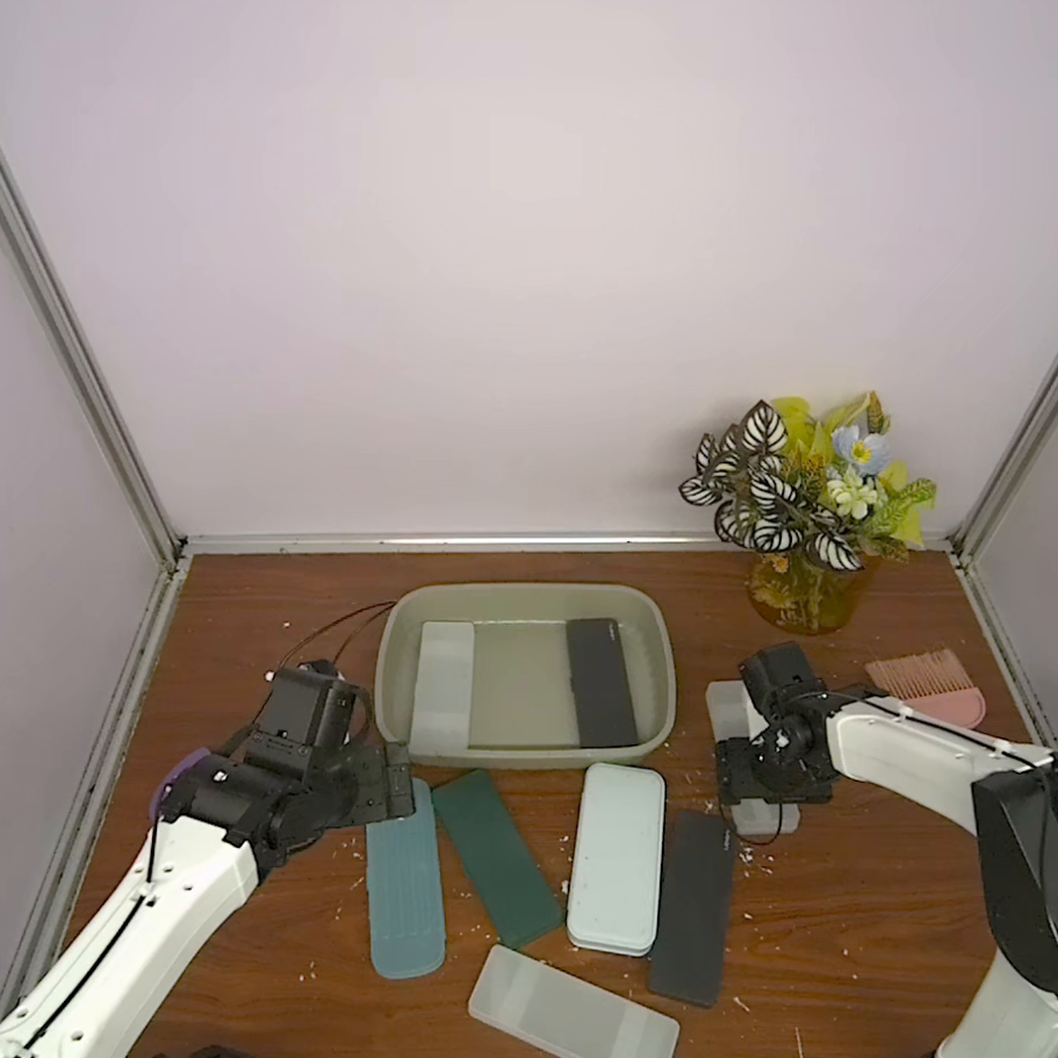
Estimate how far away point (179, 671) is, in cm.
111.2
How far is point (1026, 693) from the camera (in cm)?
112.5
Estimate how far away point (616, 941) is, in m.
0.84
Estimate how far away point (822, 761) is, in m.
0.71
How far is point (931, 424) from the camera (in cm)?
108.6
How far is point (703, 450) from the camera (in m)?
1.00
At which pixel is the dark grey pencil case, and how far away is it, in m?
(690, 934), 0.856 m
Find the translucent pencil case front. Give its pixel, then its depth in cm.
(589, 1027), 80.4 cm
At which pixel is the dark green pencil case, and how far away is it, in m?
(517, 901), 0.895 m
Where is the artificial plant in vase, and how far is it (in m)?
(815, 502), 0.931 m
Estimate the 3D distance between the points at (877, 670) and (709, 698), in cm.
22.9
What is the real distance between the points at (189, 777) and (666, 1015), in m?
0.51
